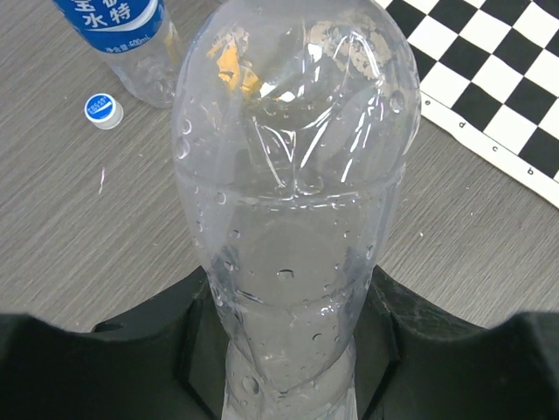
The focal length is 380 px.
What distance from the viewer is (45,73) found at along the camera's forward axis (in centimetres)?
38.1

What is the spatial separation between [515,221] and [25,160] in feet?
1.49

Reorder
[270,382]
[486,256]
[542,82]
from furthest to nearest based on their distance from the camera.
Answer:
[542,82] > [486,256] > [270,382]

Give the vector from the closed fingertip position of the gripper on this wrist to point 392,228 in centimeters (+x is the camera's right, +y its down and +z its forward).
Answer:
(9.6, -0.2, 17.9)

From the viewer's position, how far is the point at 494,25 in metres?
0.36

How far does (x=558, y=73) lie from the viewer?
347mm

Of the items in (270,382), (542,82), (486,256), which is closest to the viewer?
(270,382)

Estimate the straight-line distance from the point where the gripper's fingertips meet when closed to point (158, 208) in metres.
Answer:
0.23

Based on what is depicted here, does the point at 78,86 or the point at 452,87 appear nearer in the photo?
the point at 452,87

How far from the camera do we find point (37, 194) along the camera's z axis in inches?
13.96

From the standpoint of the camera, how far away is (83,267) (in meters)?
0.34

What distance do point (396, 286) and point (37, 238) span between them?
0.35m

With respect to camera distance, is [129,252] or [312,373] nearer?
[312,373]

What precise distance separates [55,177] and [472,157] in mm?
385

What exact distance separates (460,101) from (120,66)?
0.975 ft

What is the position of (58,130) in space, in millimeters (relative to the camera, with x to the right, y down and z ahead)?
(-211, -75, 367)

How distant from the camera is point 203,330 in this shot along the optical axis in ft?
0.30

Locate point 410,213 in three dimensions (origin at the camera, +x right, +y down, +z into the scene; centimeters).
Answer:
(11.6, 0.4, 33.0)

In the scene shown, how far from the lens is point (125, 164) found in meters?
0.36

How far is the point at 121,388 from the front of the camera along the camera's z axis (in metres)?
0.06

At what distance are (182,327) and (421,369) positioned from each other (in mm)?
47

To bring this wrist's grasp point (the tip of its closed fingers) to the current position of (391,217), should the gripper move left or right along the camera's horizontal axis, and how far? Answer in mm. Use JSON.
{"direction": "right", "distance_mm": 95}

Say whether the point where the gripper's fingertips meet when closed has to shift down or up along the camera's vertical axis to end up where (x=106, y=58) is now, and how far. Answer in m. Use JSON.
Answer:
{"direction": "up", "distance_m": 0.129}

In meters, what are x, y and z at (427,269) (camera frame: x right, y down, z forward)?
(0.128, 0.051, 0.319)

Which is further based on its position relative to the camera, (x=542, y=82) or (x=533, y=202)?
(x=542, y=82)

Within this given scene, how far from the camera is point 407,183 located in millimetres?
336

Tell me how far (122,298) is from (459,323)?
311 mm
